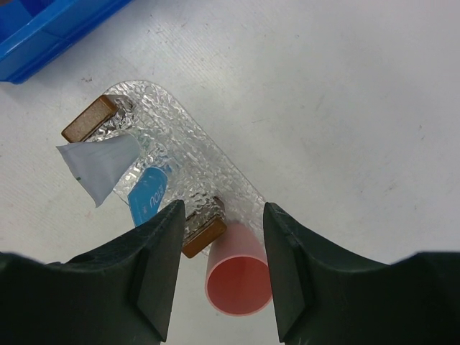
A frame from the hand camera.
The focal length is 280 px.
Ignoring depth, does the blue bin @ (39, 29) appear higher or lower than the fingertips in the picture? higher
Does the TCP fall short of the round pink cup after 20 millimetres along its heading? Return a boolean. true
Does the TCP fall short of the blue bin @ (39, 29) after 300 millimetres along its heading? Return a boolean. false
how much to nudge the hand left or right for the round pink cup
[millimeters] right: 16
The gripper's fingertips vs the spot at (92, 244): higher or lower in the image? higher
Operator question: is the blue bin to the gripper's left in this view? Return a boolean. true
